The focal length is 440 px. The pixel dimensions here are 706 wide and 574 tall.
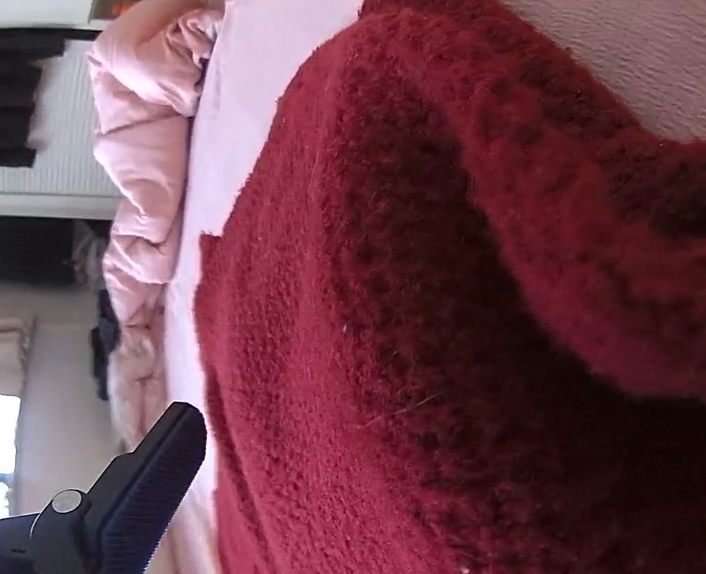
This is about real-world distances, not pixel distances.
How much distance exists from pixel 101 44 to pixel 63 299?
160.8 centimetres

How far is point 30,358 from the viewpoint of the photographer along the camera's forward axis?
154.6 cm

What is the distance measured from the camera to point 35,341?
162.9cm

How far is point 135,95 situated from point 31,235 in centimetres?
135.6

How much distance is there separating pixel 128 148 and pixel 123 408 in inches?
30.03

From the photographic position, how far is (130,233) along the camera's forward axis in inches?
34.91

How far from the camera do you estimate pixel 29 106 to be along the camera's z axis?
120.0 centimetres

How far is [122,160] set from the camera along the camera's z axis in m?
0.822

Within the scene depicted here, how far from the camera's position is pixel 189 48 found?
69.5 cm

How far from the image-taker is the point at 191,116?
0.819 meters

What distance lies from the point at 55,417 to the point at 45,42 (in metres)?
1.378

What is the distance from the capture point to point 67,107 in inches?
51.60

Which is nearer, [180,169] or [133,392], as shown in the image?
[180,169]

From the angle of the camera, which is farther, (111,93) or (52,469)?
(52,469)

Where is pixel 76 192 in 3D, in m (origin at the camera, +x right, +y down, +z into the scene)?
(-1.131, -0.372, 1.523)

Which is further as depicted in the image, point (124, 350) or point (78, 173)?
point (78, 173)

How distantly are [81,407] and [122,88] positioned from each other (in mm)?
1279

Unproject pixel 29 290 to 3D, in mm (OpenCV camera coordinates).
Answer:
(-1633, 32, 1801)

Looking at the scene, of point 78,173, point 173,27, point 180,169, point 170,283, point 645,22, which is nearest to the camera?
point 645,22

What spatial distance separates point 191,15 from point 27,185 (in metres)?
1.229

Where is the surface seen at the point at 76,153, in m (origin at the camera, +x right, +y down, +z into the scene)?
(-1.090, -0.507, 1.434)

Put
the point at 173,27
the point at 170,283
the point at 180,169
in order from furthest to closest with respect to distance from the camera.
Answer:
the point at 170,283
the point at 180,169
the point at 173,27

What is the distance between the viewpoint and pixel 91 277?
196.4cm
